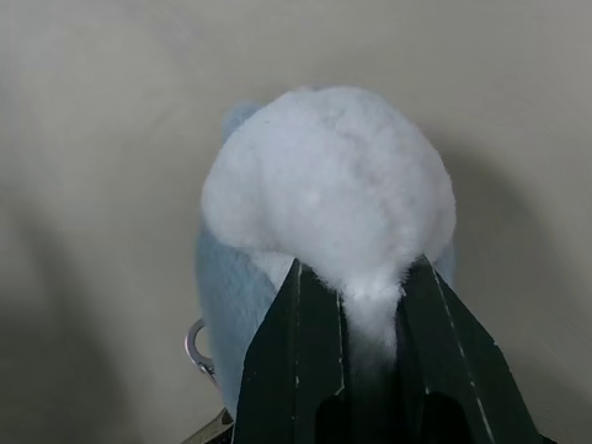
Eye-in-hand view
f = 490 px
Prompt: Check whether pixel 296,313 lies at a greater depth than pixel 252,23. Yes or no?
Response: No

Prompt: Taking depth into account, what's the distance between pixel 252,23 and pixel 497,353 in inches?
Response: 5.9 in

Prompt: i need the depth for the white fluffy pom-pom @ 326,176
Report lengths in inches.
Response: 3.1 in

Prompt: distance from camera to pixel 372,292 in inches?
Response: 2.9 in

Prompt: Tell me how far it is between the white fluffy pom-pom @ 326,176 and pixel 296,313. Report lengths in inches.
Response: 0.9 in

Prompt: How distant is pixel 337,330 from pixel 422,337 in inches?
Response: 0.5 in

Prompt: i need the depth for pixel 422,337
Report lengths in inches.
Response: 2.7 in

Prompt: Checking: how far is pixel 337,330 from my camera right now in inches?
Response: 2.7 in

